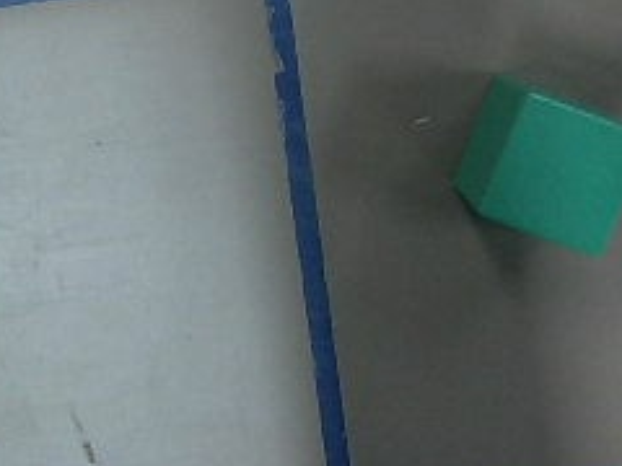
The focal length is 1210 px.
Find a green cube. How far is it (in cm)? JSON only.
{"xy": [550, 166], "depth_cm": 44.2}
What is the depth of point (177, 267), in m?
0.500
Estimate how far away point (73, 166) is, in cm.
49.0
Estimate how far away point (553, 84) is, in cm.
48.8
